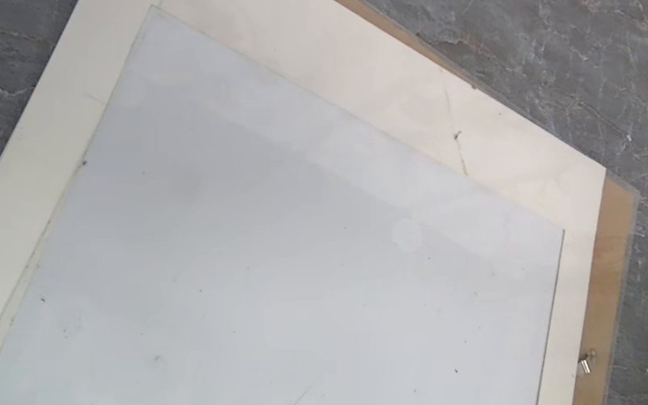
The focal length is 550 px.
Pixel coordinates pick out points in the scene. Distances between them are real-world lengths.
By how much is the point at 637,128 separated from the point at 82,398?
1.231ft

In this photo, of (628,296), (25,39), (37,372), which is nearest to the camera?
(37,372)

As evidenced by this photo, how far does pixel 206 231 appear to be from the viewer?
0.24 metres

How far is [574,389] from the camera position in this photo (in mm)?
307

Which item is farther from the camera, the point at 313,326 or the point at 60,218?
the point at 313,326

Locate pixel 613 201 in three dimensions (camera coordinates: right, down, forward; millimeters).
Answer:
(190, 0, 352)

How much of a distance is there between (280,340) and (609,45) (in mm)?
306

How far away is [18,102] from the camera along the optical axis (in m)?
0.22

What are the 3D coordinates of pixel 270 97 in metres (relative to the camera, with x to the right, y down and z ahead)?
(-0.025, -0.046, 0.260)

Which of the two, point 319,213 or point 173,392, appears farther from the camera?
point 319,213

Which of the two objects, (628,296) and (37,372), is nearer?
(37,372)

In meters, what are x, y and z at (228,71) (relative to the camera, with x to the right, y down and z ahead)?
(-0.044, -0.056, 0.254)

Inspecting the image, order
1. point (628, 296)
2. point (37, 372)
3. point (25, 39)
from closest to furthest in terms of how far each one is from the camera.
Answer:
1. point (37, 372)
2. point (25, 39)
3. point (628, 296)

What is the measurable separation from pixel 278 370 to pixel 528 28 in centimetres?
25.5

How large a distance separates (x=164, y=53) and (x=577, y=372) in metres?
0.28

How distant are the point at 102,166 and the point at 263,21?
3.96 inches

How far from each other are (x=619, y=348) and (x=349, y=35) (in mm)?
245

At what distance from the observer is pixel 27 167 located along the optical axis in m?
0.21

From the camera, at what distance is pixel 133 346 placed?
21.6cm

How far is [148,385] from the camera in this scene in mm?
215

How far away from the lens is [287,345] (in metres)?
0.24

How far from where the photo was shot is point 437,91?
0.30 metres

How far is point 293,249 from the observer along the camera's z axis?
251 millimetres
